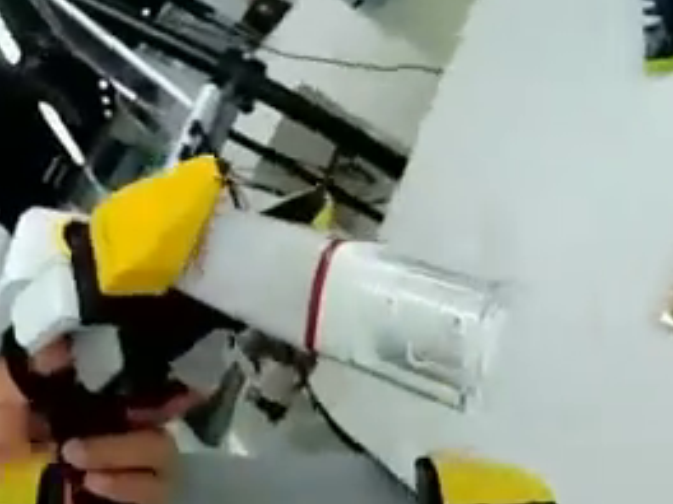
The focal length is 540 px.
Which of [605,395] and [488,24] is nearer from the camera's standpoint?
[605,395]

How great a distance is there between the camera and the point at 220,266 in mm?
147

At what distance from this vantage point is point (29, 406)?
0.196 m

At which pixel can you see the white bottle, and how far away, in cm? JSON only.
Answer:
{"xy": [350, 316], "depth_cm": 12.9}

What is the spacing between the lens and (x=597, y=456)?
0.633 ft

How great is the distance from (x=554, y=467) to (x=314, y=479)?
0.148m

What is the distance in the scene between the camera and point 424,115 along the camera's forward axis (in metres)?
2.066

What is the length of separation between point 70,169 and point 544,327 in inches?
194.03

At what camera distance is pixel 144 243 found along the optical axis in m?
0.141

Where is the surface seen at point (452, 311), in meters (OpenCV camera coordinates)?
(0.026, 0.013, 0.117)

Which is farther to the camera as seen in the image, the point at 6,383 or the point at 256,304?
the point at 6,383

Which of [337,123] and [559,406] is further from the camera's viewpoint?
[337,123]

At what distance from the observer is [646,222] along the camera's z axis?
0.739ft

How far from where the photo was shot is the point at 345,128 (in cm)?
71.0

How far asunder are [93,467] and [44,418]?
0.030 meters

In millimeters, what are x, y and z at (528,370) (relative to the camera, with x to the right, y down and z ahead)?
(97, 59, 253)

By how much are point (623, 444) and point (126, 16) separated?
656 millimetres

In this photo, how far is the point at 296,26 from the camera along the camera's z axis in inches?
73.99
